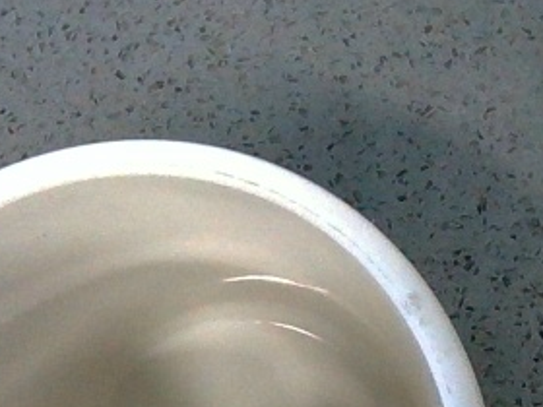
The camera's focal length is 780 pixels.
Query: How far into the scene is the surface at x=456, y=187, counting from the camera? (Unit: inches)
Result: 7.8
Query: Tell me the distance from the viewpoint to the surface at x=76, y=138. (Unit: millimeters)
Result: 221
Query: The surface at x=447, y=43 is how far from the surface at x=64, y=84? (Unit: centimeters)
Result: 10.7
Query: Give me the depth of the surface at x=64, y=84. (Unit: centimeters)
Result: 22.8
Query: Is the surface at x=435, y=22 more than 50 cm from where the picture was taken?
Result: nope
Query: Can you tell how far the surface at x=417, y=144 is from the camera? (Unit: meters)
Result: 0.205
